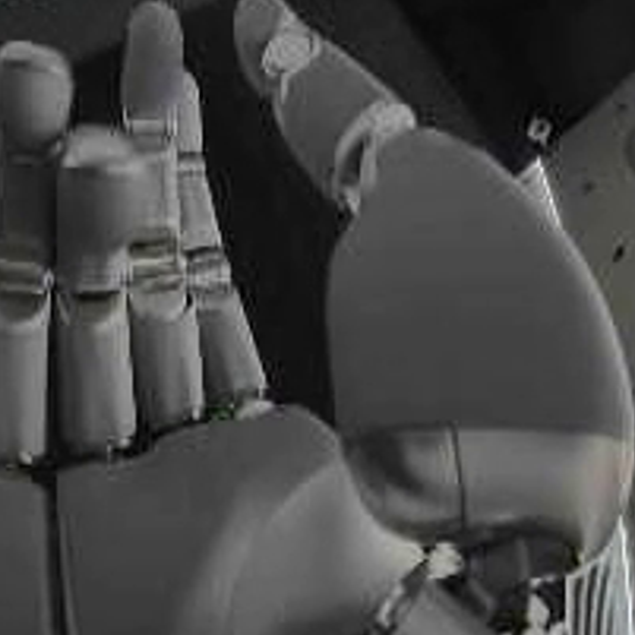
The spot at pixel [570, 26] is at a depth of 2010 millimetres.
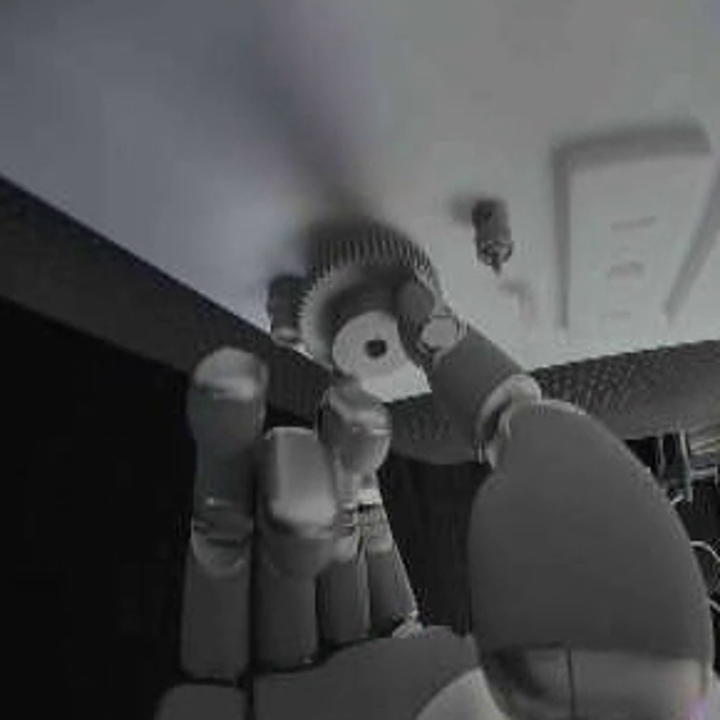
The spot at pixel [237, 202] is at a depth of 115 millimetres.
